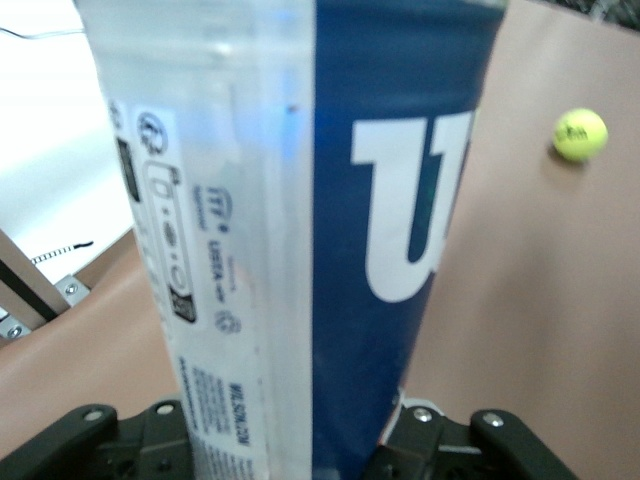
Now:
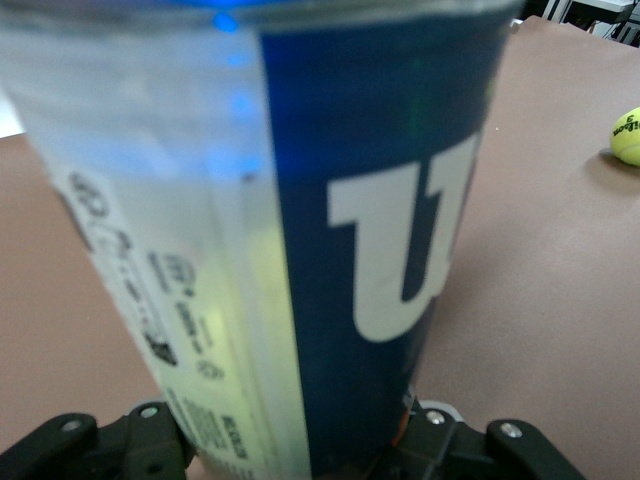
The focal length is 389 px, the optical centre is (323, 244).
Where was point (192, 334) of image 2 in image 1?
moved
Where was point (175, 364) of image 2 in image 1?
on the gripper
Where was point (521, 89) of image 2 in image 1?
hidden
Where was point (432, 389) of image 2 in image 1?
[497, 393]
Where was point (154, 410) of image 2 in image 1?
on the gripper
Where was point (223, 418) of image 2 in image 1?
moved
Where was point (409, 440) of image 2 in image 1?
on the gripper
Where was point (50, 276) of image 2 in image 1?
hidden
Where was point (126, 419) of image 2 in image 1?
on the gripper
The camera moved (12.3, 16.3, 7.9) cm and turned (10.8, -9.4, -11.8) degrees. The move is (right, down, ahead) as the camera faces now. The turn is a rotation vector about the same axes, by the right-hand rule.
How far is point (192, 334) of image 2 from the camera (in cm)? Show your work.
Match in image 1: it moved, so can't triangulate
Estimated depth ≈ 6.5 cm
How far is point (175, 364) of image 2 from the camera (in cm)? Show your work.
Match in image 1: it moves with the camera, so can't triangulate
Estimated depth ≈ 7.1 cm
